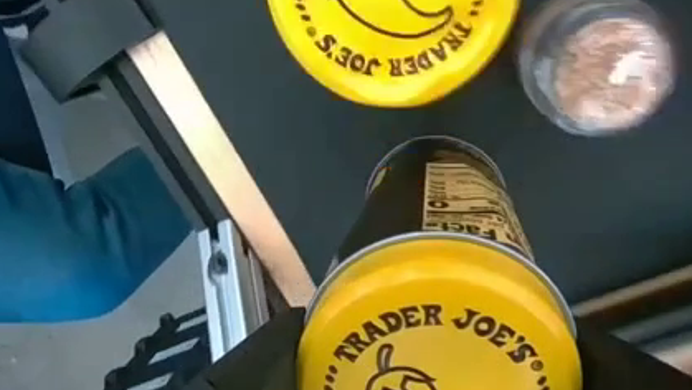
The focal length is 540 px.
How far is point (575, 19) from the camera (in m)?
0.145
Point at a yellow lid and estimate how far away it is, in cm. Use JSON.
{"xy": [441, 374], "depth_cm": 8.5}
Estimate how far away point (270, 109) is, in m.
0.217
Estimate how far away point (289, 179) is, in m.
0.229
